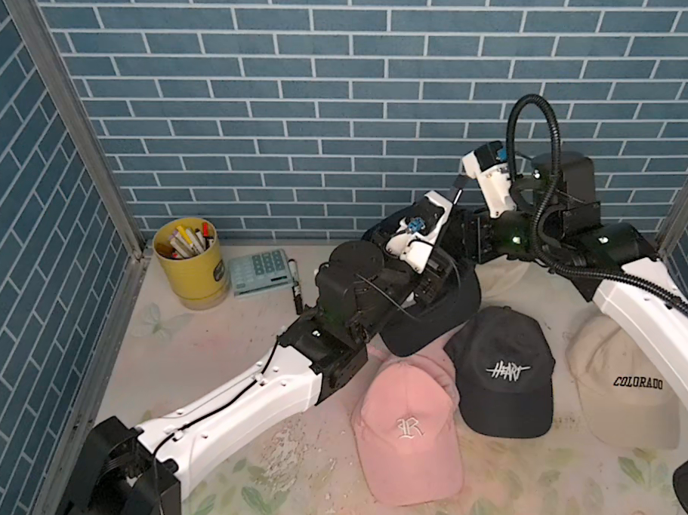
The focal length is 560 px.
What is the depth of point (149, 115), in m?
1.023
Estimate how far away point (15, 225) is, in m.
0.858
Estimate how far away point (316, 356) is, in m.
0.583
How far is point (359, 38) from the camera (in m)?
0.916
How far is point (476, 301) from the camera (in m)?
0.873
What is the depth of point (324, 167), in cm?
112.2
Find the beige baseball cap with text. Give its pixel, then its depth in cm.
(617, 391), 95.4 cm
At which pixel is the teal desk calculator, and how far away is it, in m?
(251, 274), 1.149 m
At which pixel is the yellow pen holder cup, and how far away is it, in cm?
(192, 262), 101.0 cm
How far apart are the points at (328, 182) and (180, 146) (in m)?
0.295
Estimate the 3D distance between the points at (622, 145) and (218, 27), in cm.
77.2
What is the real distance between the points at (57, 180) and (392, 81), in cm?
61.5
